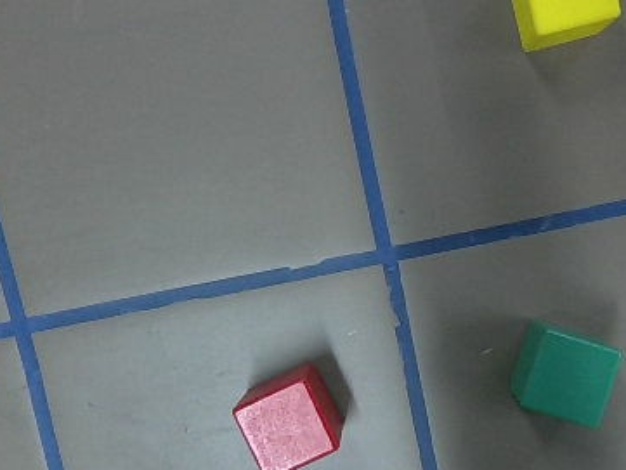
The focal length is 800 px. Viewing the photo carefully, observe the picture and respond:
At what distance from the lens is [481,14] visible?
1.652 feet

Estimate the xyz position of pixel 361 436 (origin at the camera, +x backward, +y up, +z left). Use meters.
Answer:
(-0.516, -0.131, -0.031)

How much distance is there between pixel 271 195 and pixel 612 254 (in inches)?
8.70

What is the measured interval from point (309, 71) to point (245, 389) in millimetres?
205

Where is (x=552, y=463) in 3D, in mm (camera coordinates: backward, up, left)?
(-506, -150, -157)

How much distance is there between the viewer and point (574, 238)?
502 mm

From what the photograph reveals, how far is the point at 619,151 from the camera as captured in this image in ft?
1.64

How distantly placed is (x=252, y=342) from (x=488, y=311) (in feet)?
0.50

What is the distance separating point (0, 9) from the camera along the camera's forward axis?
526 mm

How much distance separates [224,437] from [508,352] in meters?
0.19

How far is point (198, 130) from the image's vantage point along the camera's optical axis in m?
0.52

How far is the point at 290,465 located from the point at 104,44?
28.1 cm

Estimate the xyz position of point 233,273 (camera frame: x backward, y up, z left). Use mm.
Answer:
(-519, -25, 50)

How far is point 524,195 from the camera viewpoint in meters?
0.50

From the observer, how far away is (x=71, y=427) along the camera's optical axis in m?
0.53

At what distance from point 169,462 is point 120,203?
16.9cm

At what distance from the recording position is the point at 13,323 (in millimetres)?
531

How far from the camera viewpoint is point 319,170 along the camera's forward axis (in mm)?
513
